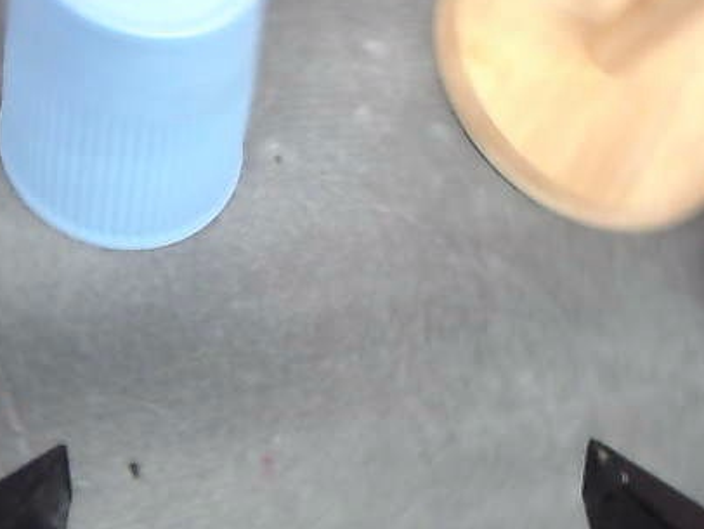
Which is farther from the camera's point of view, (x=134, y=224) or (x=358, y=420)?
(x=358, y=420)

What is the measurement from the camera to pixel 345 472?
0.28m

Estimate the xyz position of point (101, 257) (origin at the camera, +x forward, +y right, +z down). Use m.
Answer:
(0.272, -0.087, -0.002)

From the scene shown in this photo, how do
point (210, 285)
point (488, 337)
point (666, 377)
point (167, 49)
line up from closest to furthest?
point (167, 49) < point (210, 285) < point (488, 337) < point (666, 377)

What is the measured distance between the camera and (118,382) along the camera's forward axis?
260 millimetres

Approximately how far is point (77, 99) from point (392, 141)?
0.15 m

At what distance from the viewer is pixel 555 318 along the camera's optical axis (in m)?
0.32

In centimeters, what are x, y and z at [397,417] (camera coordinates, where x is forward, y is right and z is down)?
(28.7, 1.7, 5.6)

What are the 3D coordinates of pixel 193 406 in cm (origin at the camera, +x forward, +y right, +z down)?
(26.5, -5.4, 4.8)

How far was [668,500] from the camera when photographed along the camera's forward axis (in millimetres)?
107

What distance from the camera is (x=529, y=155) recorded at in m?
0.32

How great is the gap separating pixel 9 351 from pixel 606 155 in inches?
9.62

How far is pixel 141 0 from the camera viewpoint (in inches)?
7.11

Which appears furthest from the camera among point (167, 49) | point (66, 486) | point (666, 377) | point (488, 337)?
point (666, 377)

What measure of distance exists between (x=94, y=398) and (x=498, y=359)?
150mm

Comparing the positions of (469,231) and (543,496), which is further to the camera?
(469,231)

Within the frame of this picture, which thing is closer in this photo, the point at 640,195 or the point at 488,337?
the point at 488,337

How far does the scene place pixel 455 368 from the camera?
0.30 metres

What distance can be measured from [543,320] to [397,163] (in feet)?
0.28

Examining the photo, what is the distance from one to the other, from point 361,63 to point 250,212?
8.4 cm

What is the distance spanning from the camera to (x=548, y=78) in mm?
339

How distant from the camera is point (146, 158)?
227 mm

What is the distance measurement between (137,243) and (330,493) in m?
0.11
